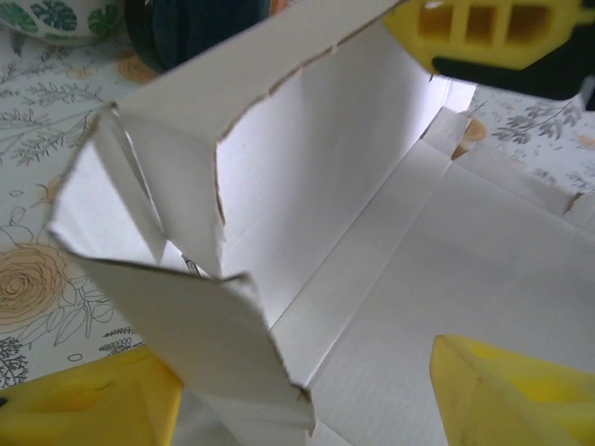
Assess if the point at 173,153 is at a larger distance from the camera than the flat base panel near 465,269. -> no
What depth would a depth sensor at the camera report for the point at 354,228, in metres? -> 0.210 meters
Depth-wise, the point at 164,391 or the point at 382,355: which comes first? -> the point at 164,391
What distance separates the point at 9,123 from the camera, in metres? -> 0.214 meters
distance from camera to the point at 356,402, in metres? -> 0.159 meters
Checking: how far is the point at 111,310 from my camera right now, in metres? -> 0.165 meters
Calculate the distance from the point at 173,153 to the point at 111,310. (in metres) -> 0.132 meters
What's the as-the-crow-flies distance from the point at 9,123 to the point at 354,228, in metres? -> 0.215 meters
